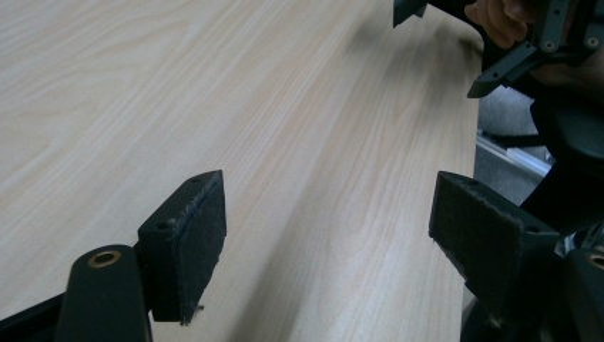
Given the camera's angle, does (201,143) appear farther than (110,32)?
No

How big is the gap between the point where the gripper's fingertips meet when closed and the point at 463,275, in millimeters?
50

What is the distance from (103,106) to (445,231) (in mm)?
187

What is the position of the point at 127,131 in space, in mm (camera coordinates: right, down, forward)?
(-97, -22, 172)

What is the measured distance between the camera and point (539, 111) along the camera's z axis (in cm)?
29.3

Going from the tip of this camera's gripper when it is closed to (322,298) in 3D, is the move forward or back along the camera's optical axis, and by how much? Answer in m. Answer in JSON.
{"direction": "forward", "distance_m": 0.039}

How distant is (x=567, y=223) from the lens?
349mm

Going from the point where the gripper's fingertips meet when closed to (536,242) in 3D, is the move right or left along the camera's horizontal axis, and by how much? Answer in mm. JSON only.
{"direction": "right", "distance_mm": 39}

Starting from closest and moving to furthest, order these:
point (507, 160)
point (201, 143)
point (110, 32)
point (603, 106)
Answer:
point (201, 143), point (110, 32), point (603, 106), point (507, 160)

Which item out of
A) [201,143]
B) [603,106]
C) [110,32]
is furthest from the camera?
[603,106]

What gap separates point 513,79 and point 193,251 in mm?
213

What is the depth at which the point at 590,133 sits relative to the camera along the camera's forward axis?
276 millimetres

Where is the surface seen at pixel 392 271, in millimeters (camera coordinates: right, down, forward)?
(50, 55, 169)

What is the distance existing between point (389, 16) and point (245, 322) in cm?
31.4

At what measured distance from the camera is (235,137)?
0.189m

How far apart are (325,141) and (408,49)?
0.157 m

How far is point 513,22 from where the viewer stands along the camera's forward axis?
0.243m

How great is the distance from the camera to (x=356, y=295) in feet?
0.513

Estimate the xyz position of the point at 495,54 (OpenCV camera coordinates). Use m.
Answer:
(0.205, -0.122, 0.323)

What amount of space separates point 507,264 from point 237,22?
0.814 feet

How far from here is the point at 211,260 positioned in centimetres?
8.6

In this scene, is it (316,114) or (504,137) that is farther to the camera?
(504,137)

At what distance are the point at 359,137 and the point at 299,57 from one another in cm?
8.4

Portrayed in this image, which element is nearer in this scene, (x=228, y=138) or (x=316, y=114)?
(x=228, y=138)

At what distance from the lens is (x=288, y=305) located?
0.146 meters

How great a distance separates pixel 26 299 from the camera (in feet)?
0.399

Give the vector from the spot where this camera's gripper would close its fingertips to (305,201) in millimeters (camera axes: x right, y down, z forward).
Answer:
(-8, 11, 65)
